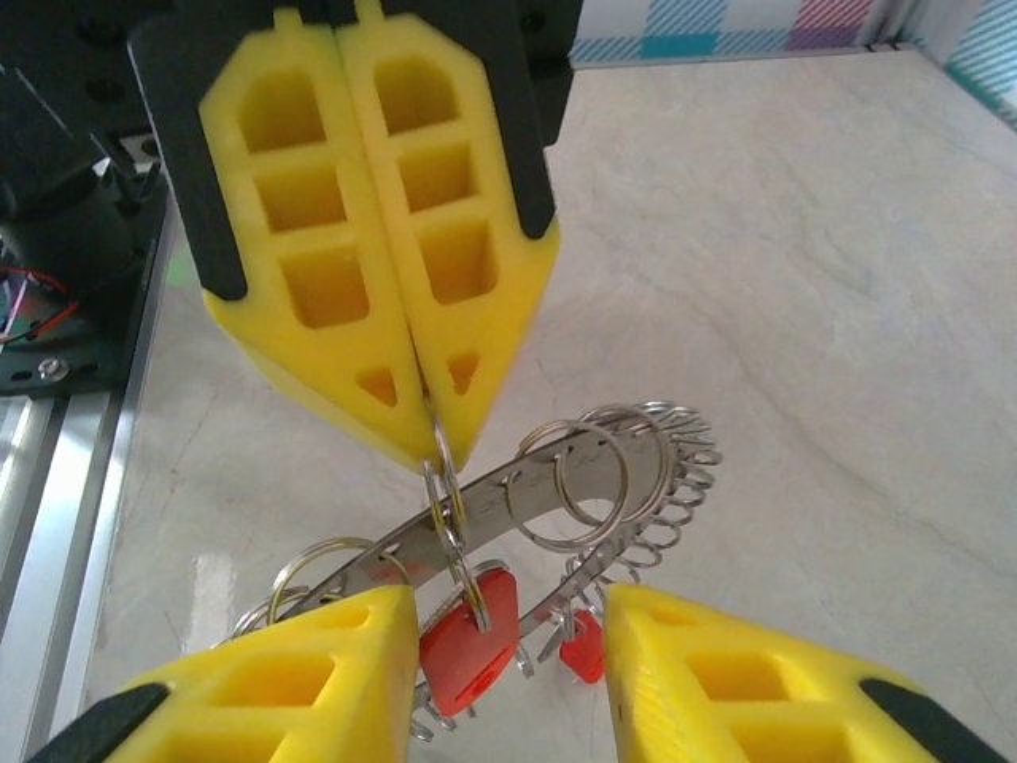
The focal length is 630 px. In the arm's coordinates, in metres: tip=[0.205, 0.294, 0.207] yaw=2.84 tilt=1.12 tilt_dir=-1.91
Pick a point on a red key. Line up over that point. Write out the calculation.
Red key: pixel (464, 658)
Going straight down, the gripper lands at: (503, 654)
Gap right in the picture ≈ -0.007 m
Gap up in the picture ≈ -0.001 m
Picture right, in the arm's axes = (cos(yaw), sin(yaw)) = (cos(2.84), sin(2.84)) = (-0.955, 0.297)
Picture up, in the arm's axes = (-sin(yaw), cos(yaw)) = (-0.297, -0.955)
Move = gap right × picture right + gap up × picture up = -0.007 × (-0.955, 0.297) + (-0.001) × (-0.297, -0.955) = (0.007, -0.001) m
Target = tip + move = (0.205, 0.294) + (0.007, -0.001) = (0.212, 0.293) m
Length of the move = √(0.007² + (-0.001)²) = 0.007 m
Lined up already (within 0.02 m)? 0.007 < 0.02, so yes
